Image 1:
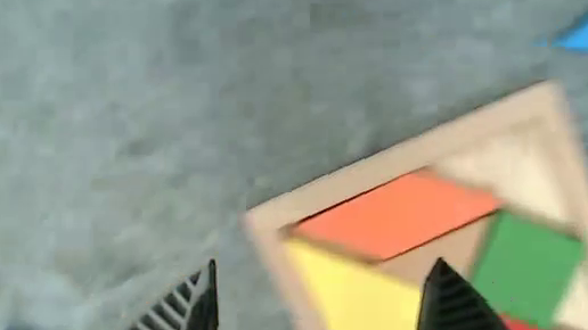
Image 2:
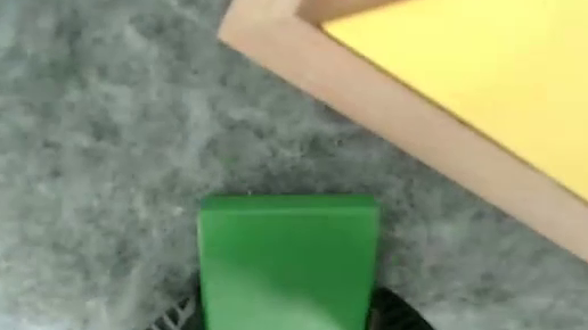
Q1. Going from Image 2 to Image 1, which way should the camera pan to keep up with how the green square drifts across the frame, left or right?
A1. right

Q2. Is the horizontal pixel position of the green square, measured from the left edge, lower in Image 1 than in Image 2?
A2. no

